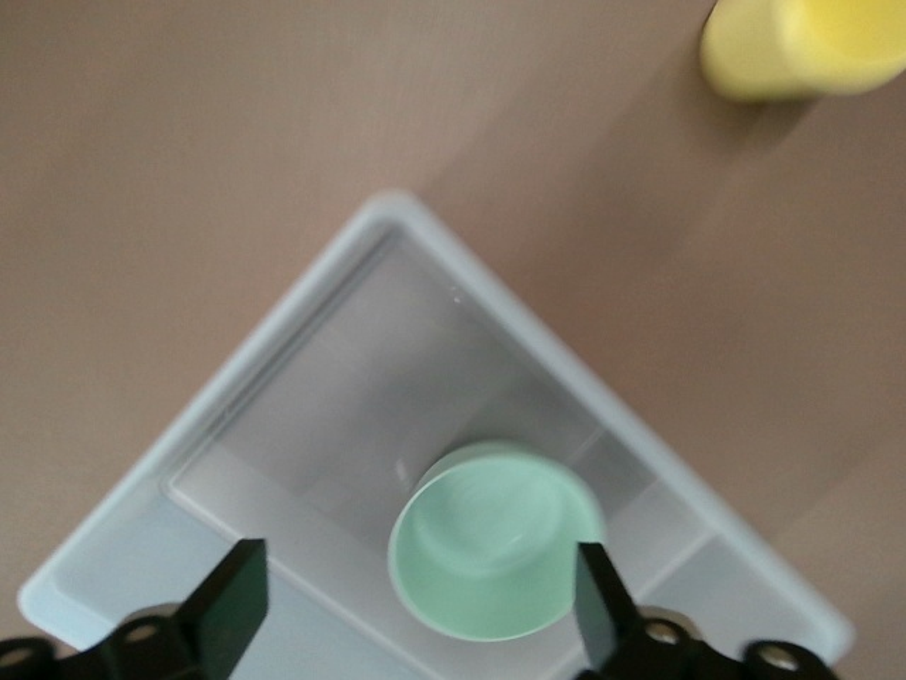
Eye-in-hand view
If the next step is backing off from the yellow cup at (x=766, y=48), which way, left or right in the camera image, should the gripper head?
1) left
2) right
1
If the photo were rotated 180 degrees, which side would the yellow cup at (x=766, y=48) end up on, left or right?
1) right
2) left
2
